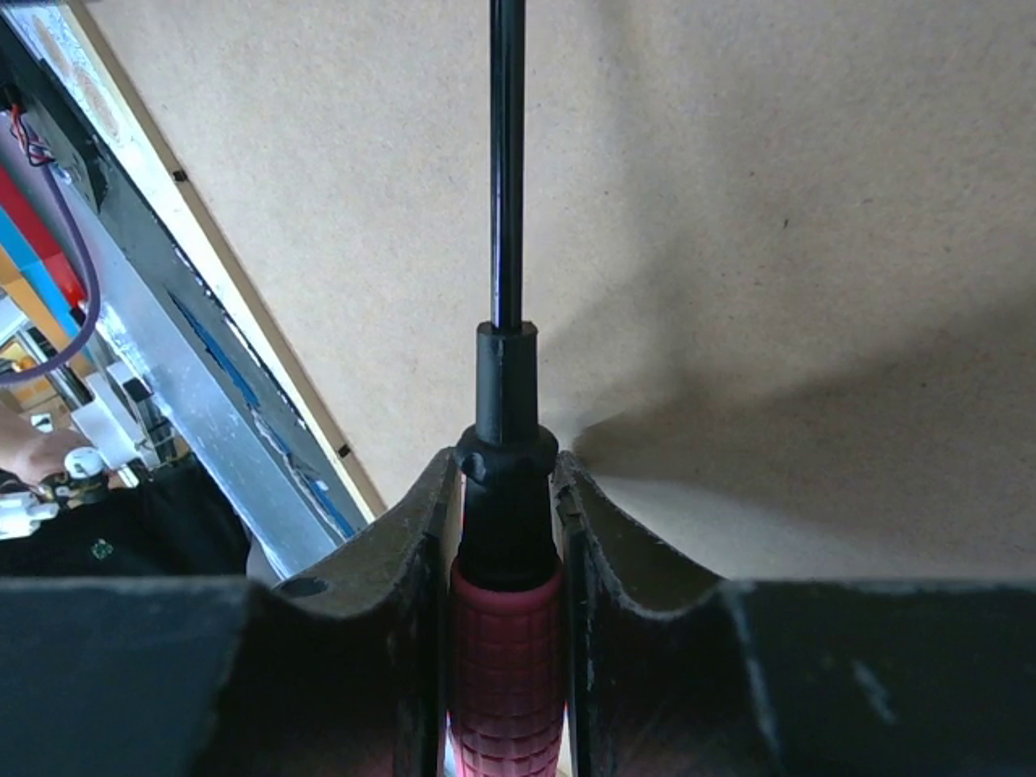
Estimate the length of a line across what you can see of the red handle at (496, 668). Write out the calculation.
Actual size ~ 1.9 cm
Edges: (451, 667), (563, 670)
Size in the image = sqrt((563 - 451)**2 + (670 - 667)**2) = 112 px
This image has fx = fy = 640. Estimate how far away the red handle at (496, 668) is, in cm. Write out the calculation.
Distance from the camera = focal length * actual size / size in the image = 640 * 1.9 / 112 = 10.9 cm
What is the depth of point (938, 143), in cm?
6.6
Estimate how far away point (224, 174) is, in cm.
21.1
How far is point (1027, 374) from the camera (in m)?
0.071
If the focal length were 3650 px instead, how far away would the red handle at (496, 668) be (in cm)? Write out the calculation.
Distance from the camera = focal length * actual size / size in the image = 3650 * 1.9 / 112 = 61.9 cm
